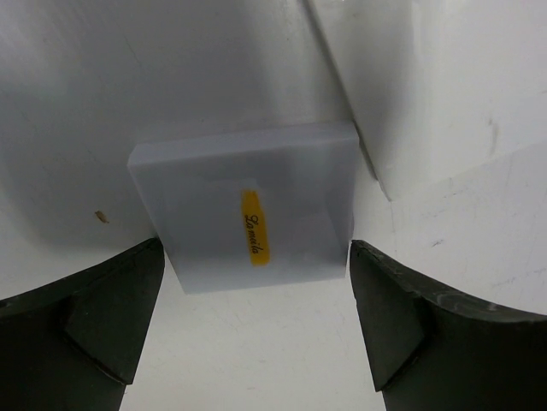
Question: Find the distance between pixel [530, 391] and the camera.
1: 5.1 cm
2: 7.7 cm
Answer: 1

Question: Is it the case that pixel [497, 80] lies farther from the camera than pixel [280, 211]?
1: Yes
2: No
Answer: 2

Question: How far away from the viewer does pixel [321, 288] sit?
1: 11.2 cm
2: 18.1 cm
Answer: 2

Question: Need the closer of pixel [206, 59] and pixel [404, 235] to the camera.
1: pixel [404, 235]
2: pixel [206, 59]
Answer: 2

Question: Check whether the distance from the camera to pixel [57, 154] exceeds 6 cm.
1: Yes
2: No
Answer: 1

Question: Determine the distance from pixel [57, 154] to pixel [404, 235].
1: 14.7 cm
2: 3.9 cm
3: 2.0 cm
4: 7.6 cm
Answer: 1

